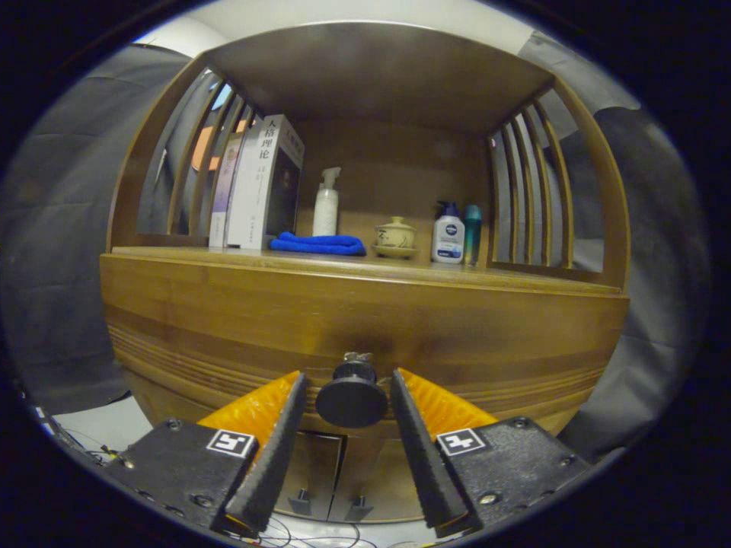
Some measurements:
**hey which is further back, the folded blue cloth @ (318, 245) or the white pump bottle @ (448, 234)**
the white pump bottle

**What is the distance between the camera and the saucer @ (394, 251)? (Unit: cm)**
approximately 42.0cm

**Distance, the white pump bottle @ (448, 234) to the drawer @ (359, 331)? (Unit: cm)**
approximately 38.0cm

